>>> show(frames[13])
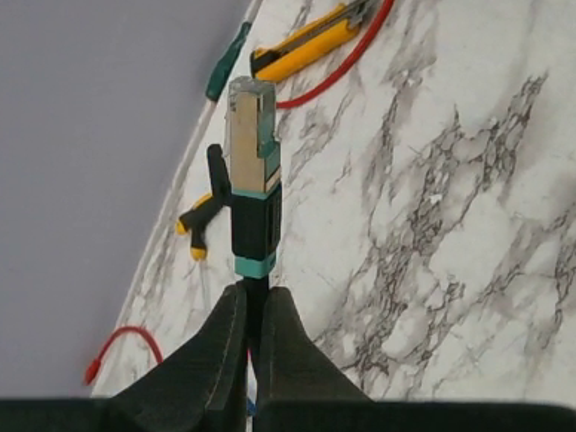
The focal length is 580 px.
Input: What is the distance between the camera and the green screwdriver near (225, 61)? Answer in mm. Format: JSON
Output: {"answer_mm": 591}
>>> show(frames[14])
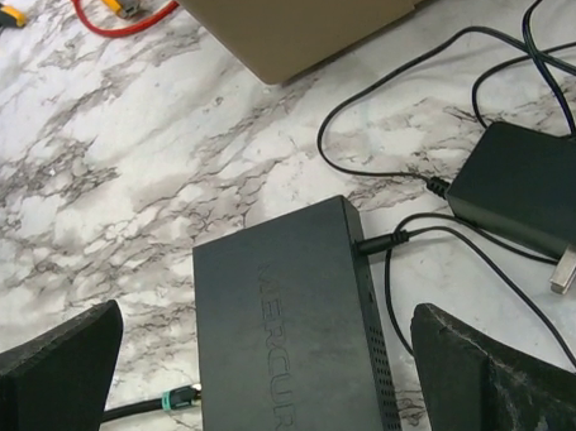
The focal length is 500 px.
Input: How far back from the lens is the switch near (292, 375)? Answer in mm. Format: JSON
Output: {"answer_mm": 241}
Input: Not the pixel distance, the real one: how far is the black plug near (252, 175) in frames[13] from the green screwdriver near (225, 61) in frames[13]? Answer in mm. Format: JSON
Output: {"answer_mm": 494}
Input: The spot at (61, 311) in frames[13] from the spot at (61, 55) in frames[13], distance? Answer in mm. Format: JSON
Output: {"answer_mm": 292}
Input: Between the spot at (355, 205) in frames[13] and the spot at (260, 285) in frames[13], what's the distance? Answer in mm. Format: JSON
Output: {"answer_mm": 276}
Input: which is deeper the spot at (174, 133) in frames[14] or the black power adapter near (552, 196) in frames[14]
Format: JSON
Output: {"answer": "spot at (174, 133) in frames[14]"}
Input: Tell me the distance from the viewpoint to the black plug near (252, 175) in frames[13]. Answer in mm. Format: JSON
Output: {"answer_mm": 123}
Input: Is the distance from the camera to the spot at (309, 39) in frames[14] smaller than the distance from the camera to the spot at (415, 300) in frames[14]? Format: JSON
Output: {"answer": false}
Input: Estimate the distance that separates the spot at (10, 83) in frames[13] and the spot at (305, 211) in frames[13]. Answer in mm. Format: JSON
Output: {"answer_mm": 299}
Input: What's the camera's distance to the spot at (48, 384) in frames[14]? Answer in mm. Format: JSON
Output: {"answer_mm": 101}
